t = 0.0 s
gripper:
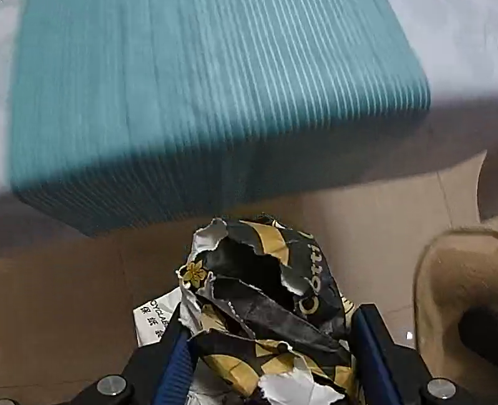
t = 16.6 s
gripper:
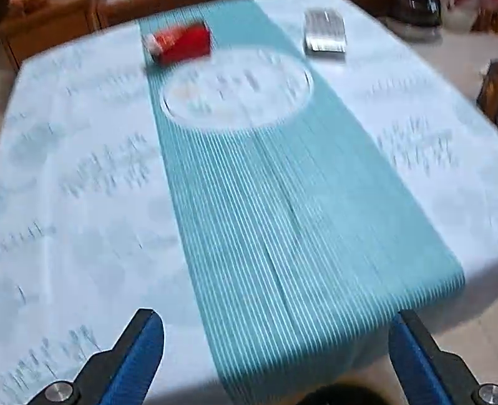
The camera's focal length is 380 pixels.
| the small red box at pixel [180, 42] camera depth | 528 mm. |
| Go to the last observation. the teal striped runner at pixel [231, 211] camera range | 366 mm. |
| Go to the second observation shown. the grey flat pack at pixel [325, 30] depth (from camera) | 550 mm. |
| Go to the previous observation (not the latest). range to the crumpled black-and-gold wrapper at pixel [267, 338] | 97 mm. |
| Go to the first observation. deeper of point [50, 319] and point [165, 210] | Point [50, 319]. |
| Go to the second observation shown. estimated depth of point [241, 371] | 272 mm. |
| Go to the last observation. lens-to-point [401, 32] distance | 1854 mm. |
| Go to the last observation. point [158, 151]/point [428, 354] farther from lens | Point [158, 151]. |
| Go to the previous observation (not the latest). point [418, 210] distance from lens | 849 mm. |
